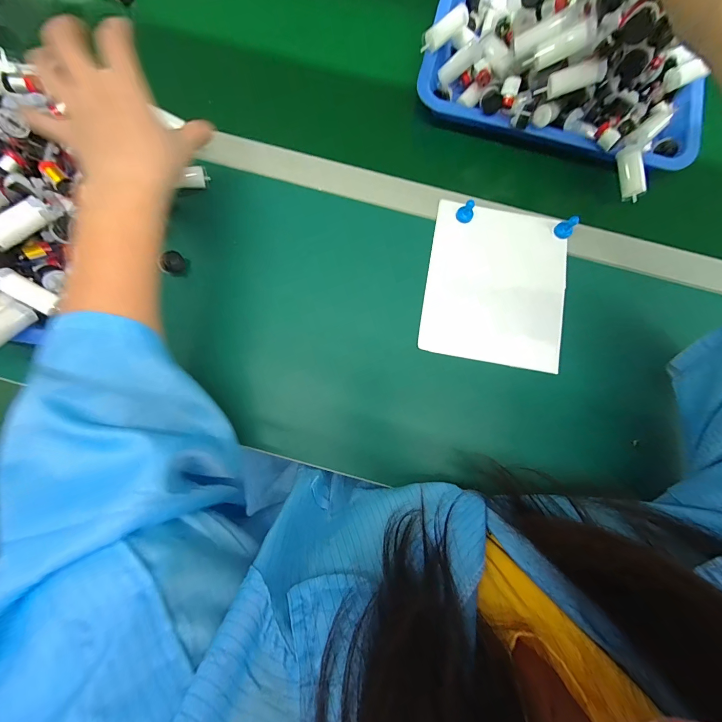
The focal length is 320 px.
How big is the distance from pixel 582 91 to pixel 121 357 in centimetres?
49.3

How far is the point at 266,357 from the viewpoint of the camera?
1.188ft

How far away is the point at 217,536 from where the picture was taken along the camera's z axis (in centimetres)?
20.7

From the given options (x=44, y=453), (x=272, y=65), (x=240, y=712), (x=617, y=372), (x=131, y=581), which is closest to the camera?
(x=240, y=712)

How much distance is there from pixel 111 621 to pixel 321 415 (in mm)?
241

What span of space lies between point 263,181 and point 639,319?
1.506 feet

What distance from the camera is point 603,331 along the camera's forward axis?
1.199 feet

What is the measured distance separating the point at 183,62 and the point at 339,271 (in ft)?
1.239

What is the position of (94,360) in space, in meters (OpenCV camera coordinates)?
(-0.160, 0.000, 0.192)

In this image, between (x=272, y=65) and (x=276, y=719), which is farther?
(x=272, y=65)

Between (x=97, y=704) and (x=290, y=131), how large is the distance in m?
0.634

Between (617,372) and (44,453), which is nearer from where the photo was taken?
(44,453)

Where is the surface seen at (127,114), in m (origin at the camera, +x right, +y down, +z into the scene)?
(-0.163, -0.172, 0.223)

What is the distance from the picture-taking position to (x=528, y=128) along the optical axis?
1.215 feet

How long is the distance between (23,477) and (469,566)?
0.264m

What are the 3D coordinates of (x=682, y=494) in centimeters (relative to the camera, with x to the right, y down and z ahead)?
(23.4, 9.7, 23.3)

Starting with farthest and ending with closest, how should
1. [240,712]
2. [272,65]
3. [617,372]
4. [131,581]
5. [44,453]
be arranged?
[272,65], [617,372], [44,453], [131,581], [240,712]

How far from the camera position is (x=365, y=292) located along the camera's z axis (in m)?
0.378

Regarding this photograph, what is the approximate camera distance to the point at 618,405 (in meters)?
0.339

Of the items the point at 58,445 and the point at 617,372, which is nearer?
the point at 58,445

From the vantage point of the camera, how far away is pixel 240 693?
131mm

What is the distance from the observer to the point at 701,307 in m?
0.342

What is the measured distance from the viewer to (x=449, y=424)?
0.346 metres
